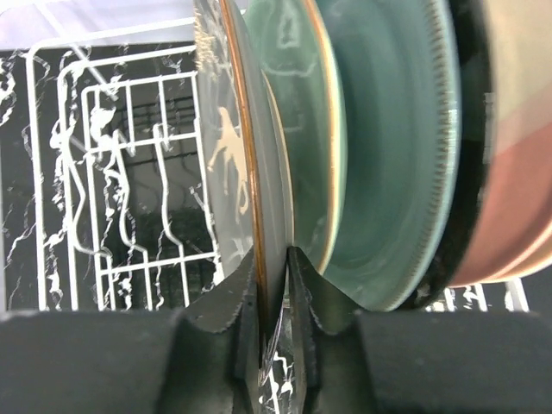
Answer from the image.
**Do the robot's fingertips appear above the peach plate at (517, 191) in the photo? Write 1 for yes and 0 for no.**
0

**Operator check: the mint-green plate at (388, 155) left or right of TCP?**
right

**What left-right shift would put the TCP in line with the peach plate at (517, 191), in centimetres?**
right by 11.6 centimetres

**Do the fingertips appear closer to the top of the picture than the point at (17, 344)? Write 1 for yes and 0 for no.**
1

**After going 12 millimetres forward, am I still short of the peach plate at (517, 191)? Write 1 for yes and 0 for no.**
1

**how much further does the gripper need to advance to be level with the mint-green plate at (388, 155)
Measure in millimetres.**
31 millimetres

